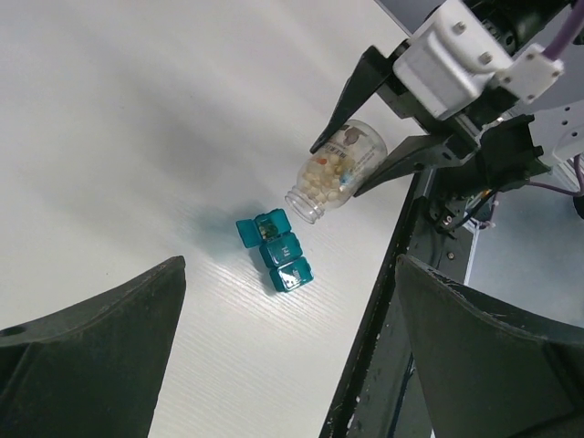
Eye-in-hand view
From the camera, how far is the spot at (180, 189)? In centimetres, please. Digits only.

37.0

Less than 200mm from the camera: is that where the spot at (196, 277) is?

Nope

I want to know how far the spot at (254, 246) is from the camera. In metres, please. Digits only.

0.394

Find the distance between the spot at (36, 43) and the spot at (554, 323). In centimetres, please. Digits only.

44.6

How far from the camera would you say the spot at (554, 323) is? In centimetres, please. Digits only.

7.9

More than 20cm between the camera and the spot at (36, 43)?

Yep

